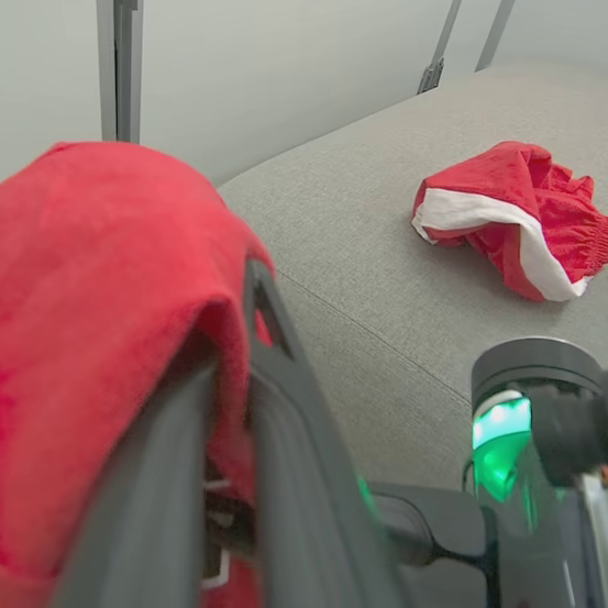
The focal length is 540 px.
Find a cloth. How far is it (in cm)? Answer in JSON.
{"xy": [501, 203], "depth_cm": 42.0}
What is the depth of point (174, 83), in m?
0.80
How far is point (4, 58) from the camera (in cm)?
58.2
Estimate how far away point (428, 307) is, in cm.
46.2
